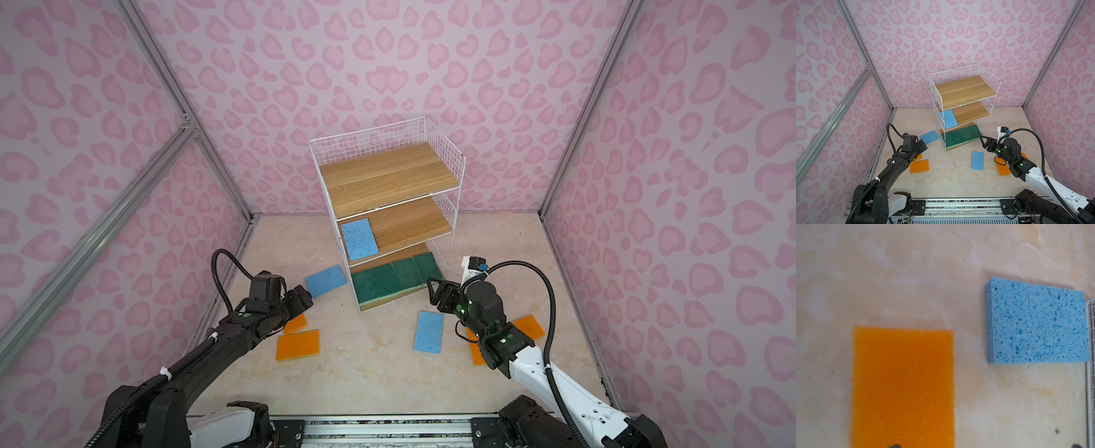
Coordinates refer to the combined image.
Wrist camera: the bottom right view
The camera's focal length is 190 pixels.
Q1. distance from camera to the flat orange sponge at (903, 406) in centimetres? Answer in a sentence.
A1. The z-distance from the camera to the flat orange sponge at (903, 406) is 14.0 cm.

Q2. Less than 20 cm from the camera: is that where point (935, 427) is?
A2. Yes.

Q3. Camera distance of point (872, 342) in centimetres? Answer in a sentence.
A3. From the viewpoint of this photo, point (872, 342) is 14.4 cm away.

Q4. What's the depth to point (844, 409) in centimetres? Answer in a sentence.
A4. The estimated depth of point (844, 409) from the camera is 15.2 cm.

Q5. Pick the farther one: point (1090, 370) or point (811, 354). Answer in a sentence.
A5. Comparing point (1090, 370) with point (811, 354), the object at greater depth is point (1090, 370).

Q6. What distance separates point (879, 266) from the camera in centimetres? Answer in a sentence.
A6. The range from the camera to point (879, 266) is 17.4 cm.

